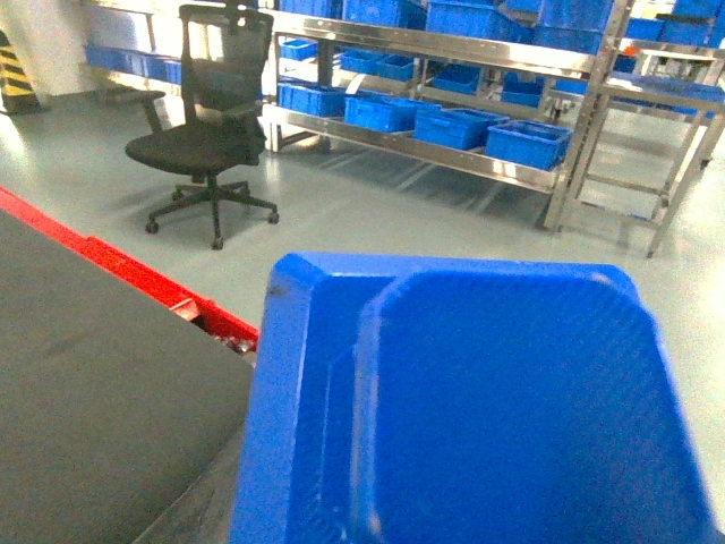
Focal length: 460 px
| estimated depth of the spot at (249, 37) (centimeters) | 212 |
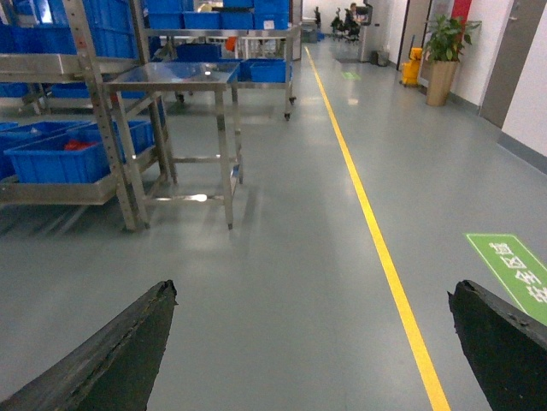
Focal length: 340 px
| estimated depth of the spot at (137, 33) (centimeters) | 192 |
